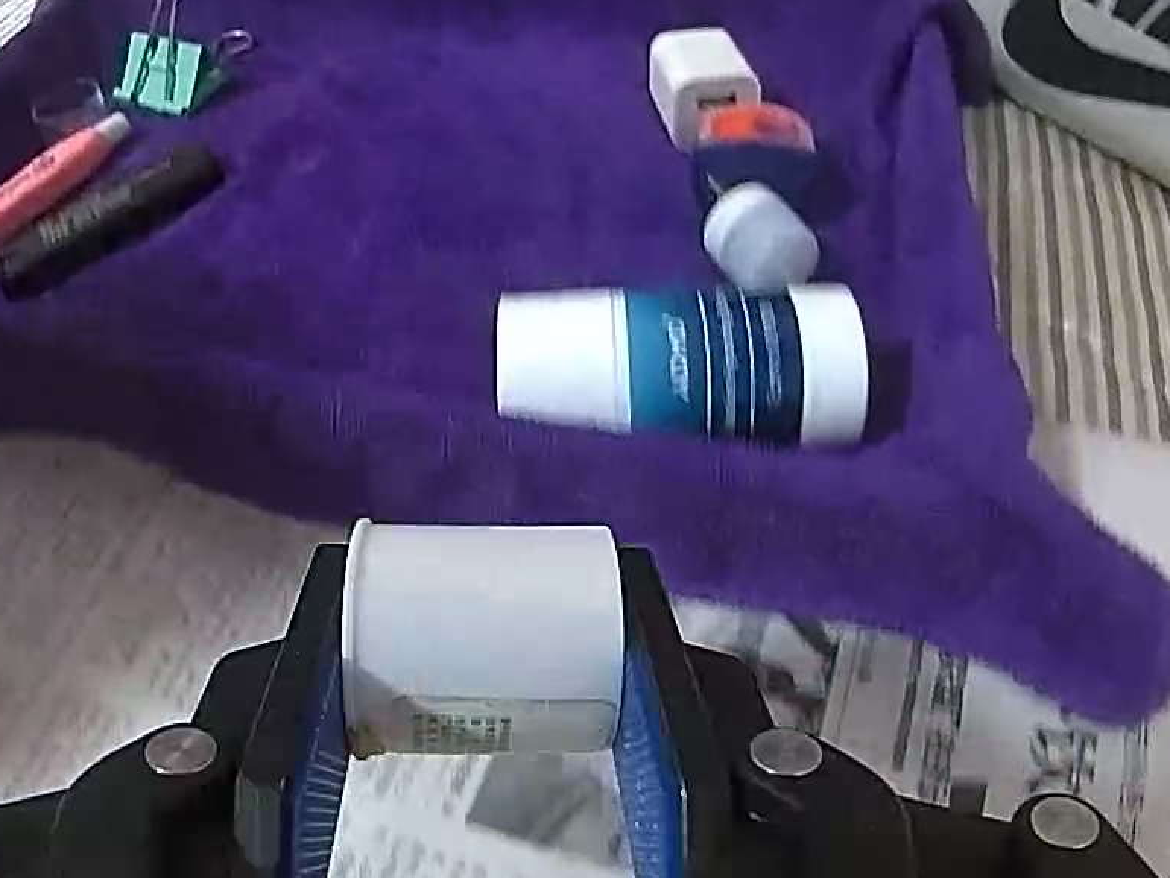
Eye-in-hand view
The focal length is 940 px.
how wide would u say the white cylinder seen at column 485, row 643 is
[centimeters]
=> roughly 3.1 centimeters
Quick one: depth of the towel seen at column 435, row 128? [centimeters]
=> roughly 29.4 centimeters
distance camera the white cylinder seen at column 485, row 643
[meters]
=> roughly 0.097 meters
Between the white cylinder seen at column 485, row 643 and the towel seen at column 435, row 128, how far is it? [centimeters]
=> roughly 22.1 centimeters
